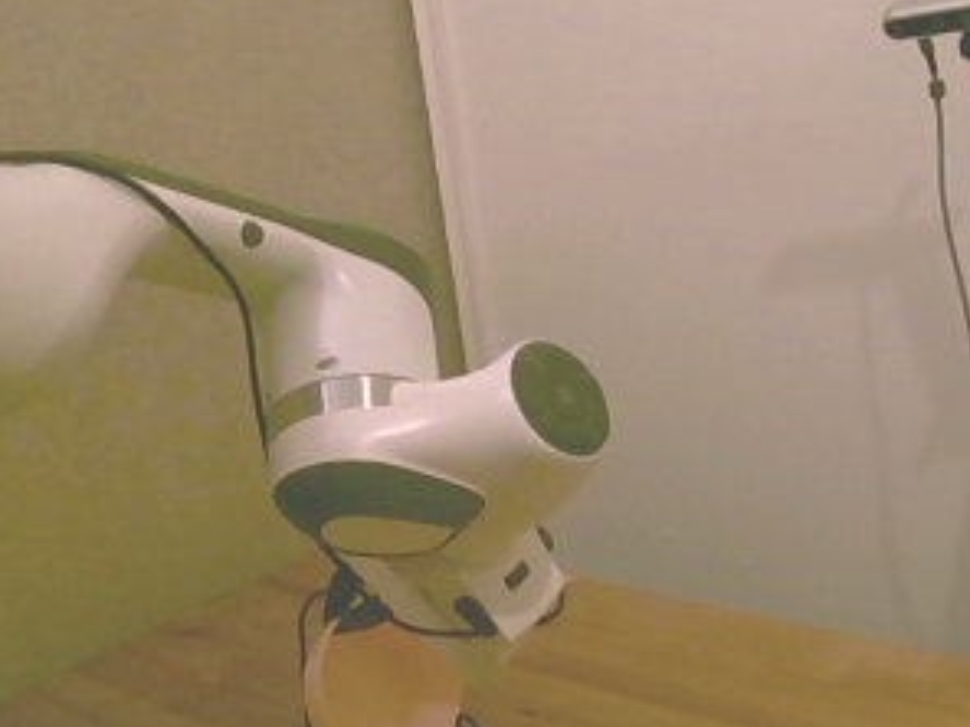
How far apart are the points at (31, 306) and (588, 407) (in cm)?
29.4
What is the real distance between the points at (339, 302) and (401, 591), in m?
0.23
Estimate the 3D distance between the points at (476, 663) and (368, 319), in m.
0.26
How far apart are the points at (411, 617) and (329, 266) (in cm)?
26.7
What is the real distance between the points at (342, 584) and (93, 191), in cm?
40.0
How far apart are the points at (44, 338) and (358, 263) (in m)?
0.22
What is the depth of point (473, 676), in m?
0.83
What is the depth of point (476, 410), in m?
0.66
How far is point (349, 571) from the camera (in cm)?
86.9
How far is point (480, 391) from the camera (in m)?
0.66
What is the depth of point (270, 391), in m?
0.68
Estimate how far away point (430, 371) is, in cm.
69.1
